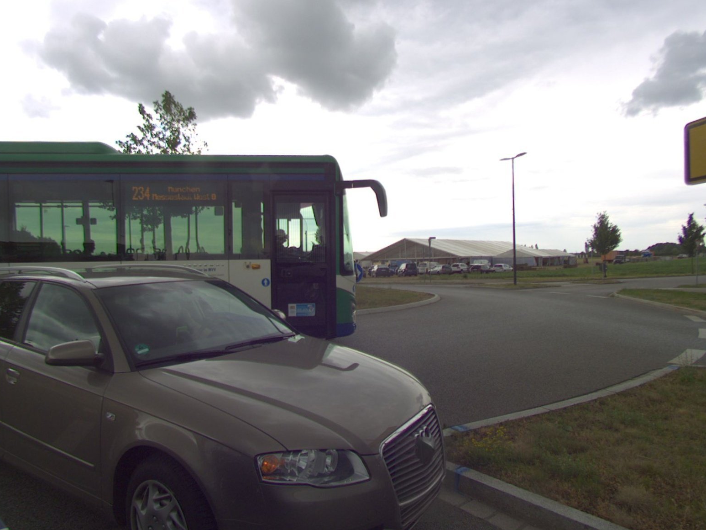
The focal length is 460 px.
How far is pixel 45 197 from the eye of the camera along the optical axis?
8018 mm

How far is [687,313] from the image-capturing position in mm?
13019

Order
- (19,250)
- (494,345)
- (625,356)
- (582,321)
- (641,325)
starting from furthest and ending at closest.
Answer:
(582,321)
(641,325)
(494,345)
(625,356)
(19,250)

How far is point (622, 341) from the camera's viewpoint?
8258mm

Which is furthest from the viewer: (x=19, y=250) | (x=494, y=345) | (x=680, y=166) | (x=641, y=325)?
(x=641, y=325)

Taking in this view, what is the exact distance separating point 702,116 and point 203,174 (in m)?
5.49

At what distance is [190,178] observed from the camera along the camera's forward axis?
252 inches

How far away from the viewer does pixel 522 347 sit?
7.63m

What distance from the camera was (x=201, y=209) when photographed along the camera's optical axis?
21.1 ft

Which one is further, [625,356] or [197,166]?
[625,356]

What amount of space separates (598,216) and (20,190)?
46481mm

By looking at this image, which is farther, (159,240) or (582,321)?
(582,321)

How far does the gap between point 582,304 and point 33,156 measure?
52.8 feet

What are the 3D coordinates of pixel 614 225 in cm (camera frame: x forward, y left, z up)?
(4369, -2399, 350)

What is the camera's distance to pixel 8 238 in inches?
237

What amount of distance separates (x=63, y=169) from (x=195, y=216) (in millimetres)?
1926

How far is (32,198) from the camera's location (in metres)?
8.05

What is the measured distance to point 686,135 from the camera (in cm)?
357

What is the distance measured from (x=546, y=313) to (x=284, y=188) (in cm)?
925

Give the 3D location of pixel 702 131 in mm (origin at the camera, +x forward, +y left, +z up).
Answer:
(3511, -2546, 949)

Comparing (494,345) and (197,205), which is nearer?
(197,205)

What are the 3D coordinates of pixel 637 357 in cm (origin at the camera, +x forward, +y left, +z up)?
(685, -409, -130)

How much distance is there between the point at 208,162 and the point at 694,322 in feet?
36.3
